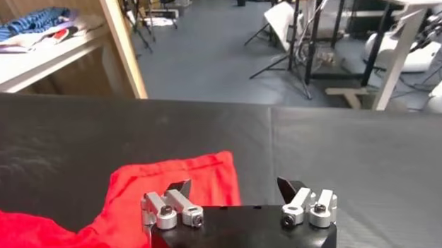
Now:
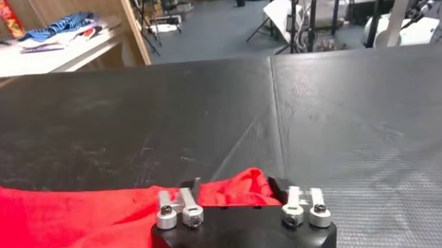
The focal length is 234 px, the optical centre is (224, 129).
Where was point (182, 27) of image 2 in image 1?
[179, 23]
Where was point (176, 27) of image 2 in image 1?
[172, 22]
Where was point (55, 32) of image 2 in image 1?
[17, 31]
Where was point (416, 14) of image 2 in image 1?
[422, 40]
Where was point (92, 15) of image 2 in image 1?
[68, 12]
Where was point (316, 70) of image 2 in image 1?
[333, 143]
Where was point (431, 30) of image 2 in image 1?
[432, 54]
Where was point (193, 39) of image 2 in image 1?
[189, 38]
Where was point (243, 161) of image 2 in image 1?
out of view
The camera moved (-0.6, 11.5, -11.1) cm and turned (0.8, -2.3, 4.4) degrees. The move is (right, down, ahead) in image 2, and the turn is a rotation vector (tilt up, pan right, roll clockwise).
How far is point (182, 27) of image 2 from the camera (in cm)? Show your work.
Same point in image 1: (179, 23)
Lens distortion: small
Without the rotation = (179, 23) rotated by (-0.8, 2.3, -4.4) degrees = (181, 31)
Parallax in y = 31 − 27 = 4 px, too small to triangulate
Depth by eye ≈ 427.9 cm
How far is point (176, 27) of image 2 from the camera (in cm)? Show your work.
Same point in image 1: (172, 22)
Lens distortion: small
Without the rotation = (172, 22) rotated by (-0.8, 2.3, -4.4) degrees = (174, 31)
Parallax in y = 31 − 27 = 4 px, too small to triangulate
Depth by eye ≈ 426.7 cm
